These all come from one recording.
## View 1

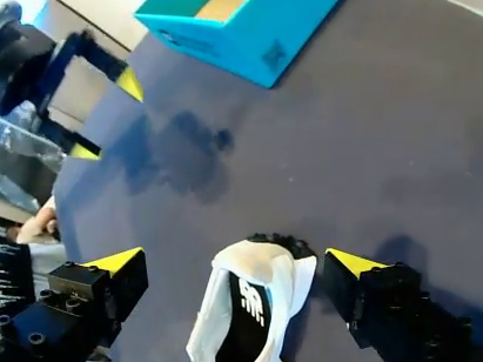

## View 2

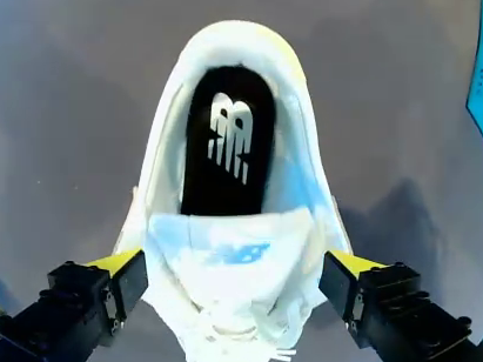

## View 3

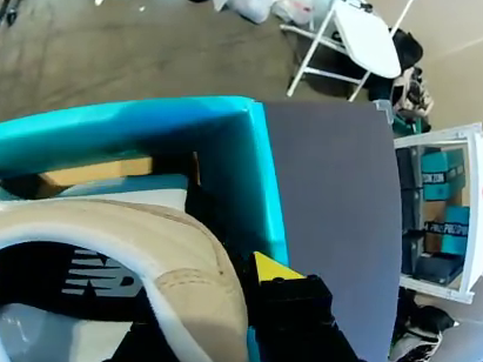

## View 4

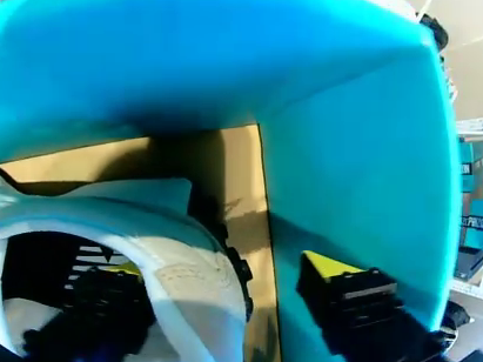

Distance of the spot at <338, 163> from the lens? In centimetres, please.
About 10 cm
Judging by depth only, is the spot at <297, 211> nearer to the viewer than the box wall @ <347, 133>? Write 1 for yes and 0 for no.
0
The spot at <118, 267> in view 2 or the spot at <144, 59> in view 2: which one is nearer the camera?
The spot at <118, 267> in view 2
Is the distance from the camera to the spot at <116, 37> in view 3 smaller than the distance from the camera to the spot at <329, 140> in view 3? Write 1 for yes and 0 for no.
0
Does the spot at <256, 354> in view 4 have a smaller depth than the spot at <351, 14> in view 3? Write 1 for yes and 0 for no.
1
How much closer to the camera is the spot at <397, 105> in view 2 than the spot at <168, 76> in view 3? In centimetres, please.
76 cm
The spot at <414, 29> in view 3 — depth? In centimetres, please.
About 132 cm
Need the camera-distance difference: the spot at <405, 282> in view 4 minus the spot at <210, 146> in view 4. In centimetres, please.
About -10 cm
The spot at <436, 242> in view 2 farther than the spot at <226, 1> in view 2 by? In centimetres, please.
About 5 cm
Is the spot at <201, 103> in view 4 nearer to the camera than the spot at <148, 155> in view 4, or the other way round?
The spot at <201, 103> in view 4
